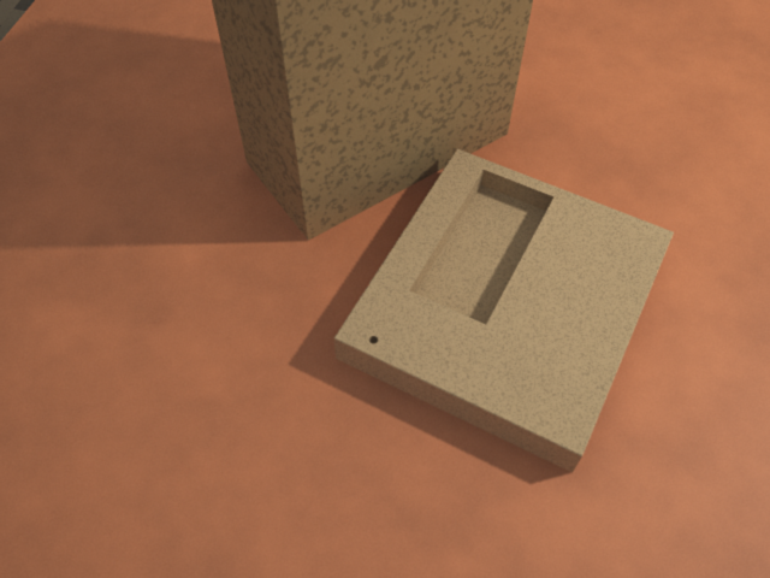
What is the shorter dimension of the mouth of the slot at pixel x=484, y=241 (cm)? 4.8 cm
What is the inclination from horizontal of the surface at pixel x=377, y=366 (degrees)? 89 degrees
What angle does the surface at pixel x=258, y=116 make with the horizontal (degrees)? 90 degrees
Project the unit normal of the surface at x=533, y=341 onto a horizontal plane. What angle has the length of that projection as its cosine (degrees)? 90 degrees
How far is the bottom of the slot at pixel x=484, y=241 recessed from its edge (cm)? 1.5 cm
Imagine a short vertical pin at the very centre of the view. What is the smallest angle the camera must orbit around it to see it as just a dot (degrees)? 33 degrees
